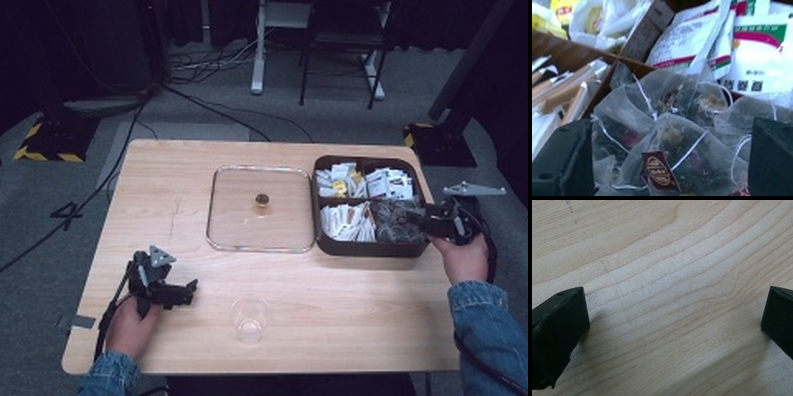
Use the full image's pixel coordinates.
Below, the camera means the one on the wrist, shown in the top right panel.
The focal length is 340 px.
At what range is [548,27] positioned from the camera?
0.244m

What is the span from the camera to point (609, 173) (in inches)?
6.78

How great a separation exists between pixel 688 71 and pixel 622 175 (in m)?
0.073

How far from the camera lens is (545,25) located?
244 millimetres

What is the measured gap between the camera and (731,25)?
0.235 metres

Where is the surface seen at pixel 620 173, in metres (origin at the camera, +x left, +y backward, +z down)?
(0.022, -0.171, 0.039)

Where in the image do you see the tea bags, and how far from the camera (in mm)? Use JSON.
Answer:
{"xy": [668, 188], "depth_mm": 153}

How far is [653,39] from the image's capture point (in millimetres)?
264

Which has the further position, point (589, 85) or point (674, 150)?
point (589, 85)

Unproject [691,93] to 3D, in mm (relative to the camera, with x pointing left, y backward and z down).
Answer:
(-16, -193, -2)

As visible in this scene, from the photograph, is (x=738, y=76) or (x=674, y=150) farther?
(x=738, y=76)

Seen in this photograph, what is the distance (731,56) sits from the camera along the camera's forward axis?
230 mm

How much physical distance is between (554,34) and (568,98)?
2.70 inches

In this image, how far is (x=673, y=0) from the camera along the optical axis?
28.4 centimetres

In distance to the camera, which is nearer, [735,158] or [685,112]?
[735,158]

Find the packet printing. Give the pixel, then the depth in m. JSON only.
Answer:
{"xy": [765, 50], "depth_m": 0.227}

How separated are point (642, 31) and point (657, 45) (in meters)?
0.022

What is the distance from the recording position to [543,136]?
7.00 inches

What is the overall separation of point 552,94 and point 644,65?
0.058 m
